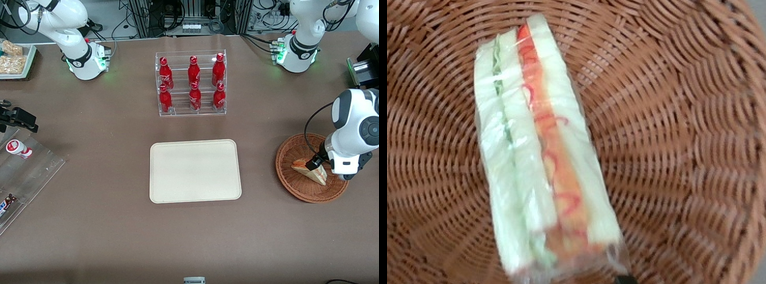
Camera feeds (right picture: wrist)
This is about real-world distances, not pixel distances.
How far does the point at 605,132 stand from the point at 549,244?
0.396 feet

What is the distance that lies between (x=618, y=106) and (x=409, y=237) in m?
0.17

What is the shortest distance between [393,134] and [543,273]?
16.7 cm

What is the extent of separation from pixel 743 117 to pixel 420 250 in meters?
0.23

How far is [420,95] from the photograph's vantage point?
0.26 m

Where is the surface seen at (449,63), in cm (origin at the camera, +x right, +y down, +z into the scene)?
(-8.4, -5.2, 25.9)

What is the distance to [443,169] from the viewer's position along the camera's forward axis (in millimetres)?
269

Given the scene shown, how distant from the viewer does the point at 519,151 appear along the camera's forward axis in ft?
0.56

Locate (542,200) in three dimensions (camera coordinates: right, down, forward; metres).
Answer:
(-0.014, 0.023, 0.159)

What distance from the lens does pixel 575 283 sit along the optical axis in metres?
0.28

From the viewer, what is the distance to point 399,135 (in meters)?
0.27

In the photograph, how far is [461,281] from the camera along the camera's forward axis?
28.3 centimetres

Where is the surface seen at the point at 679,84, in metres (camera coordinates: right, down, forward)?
(0.063, -0.035, 0.258)

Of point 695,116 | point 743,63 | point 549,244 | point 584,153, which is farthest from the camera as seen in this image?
point 695,116

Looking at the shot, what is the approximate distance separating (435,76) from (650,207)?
167 mm

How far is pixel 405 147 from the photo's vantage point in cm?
26.6

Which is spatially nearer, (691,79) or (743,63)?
(743,63)

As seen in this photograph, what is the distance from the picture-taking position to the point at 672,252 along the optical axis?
267 millimetres

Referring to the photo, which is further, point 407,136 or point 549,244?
point 407,136

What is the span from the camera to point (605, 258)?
16.5 centimetres

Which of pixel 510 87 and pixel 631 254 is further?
pixel 631 254

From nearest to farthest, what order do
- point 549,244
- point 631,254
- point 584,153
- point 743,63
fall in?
1. point 549,244
2. point 584,153
3. point 743,63
4. point 631,254
